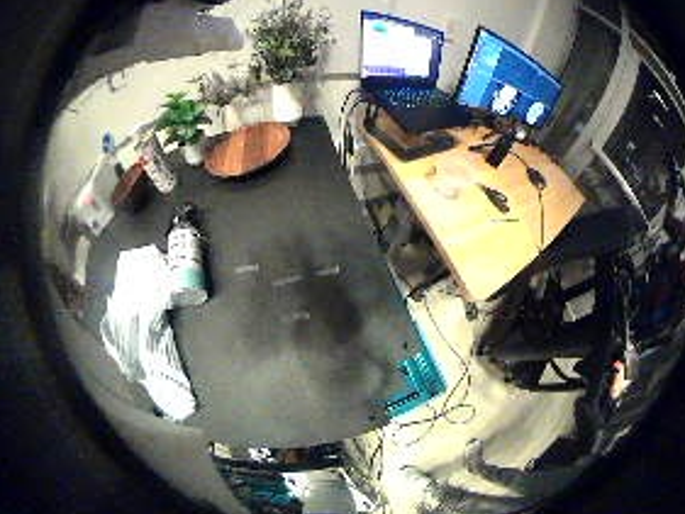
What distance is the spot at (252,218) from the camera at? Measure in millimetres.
About 383 millimetres
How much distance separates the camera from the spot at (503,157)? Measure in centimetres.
About 43.6 centimetres
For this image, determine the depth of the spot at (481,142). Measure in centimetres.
About 56.9 centimetres
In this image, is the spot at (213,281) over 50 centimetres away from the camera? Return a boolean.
False
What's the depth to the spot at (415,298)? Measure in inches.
About 40.7 inches
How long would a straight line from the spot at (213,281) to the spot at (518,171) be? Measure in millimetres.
About 1071 millimetres
